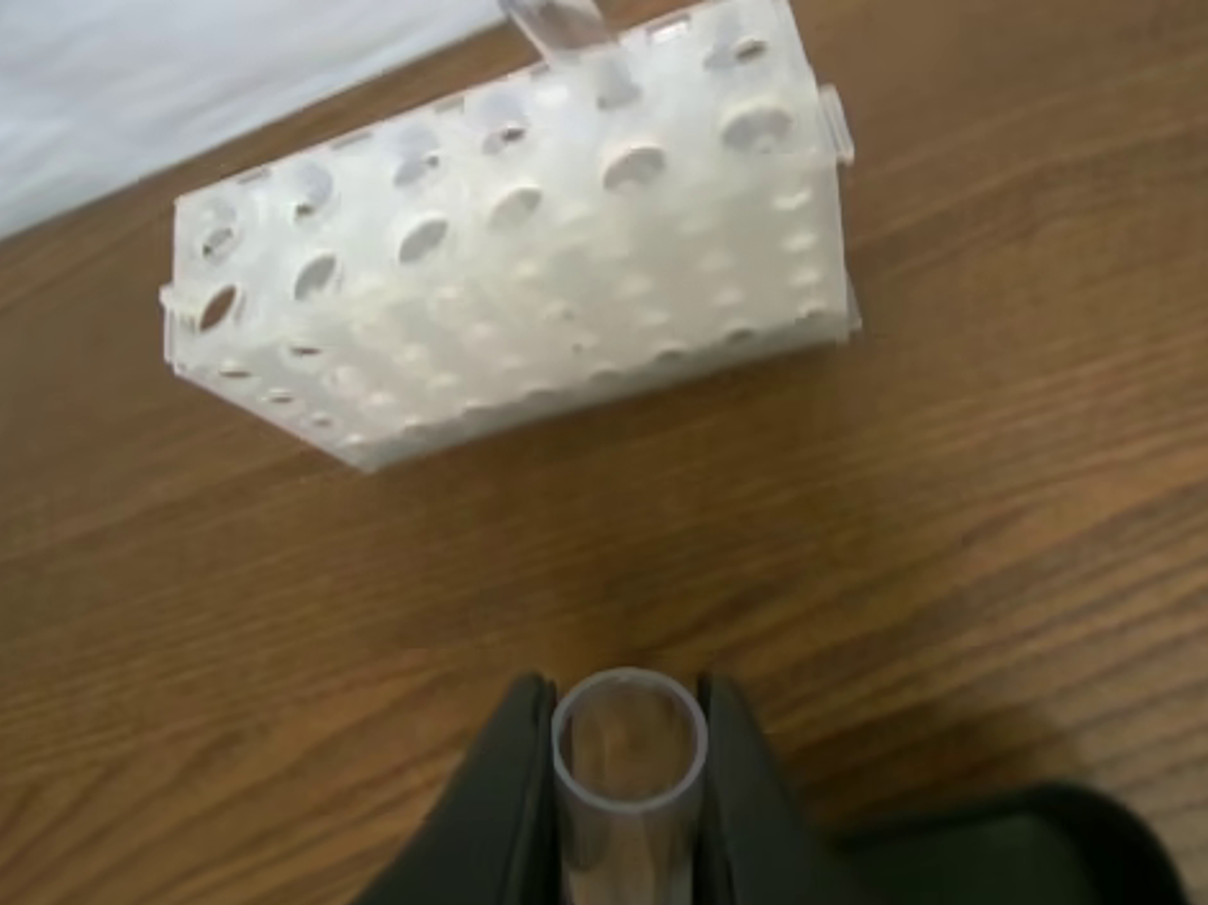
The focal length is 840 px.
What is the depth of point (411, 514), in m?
0.299
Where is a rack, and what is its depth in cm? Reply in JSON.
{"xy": [516, 244], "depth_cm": 21.0}
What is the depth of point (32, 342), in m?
0.384
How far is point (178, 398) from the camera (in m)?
0.348
